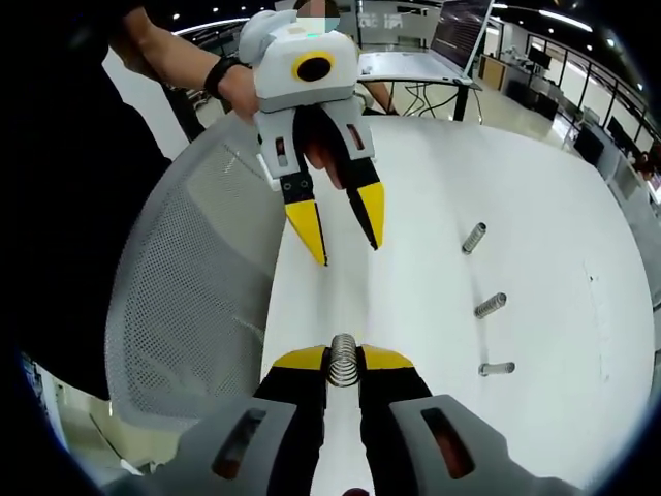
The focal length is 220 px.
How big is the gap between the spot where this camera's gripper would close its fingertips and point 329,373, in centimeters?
2.8

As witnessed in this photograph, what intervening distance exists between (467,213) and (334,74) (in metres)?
0.289

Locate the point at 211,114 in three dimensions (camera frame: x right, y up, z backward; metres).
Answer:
(-2.309, 2.489, -2.846)

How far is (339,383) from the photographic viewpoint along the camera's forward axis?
0.317 ft

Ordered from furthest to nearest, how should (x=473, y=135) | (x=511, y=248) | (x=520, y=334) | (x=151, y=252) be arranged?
(x=473, y=135)
(x=511, y=248)
(x=520, y=334)
(x=151, y=252)

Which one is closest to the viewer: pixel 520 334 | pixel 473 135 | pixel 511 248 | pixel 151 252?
pixel 151 252

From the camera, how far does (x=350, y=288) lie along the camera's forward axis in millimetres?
267

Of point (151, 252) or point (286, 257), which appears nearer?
point (151, 252)

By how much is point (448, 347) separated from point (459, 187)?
27.0cm

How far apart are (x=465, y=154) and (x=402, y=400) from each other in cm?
49.0

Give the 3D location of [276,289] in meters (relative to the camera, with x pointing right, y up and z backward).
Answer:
(-0.084, -0.049, -0.278)

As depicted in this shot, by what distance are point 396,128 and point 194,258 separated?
19.40 inches

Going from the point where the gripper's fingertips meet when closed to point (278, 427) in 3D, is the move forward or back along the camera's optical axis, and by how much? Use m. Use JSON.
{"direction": "back", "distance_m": 0.080}

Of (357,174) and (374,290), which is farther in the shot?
(374,290)

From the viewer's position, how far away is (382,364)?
0.286 feet

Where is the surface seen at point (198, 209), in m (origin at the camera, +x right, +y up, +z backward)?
(-0.195, 0.060, -0.254)

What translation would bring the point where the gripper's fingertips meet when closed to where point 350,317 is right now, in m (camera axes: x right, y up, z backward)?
(0.009, -0.015, -0.124)

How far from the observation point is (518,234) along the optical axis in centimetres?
27.6

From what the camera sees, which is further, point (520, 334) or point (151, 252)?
point (520, 334)

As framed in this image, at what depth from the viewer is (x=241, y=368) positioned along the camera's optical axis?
0.266 m

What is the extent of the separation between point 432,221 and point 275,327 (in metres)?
0.263

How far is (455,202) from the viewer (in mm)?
320

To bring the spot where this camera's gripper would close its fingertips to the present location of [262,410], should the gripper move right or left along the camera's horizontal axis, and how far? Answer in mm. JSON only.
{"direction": "left", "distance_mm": 28}

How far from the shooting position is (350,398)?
0.201m

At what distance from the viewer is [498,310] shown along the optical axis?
225mm

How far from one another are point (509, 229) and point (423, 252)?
17.2 cm

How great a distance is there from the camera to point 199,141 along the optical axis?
23.3 cm
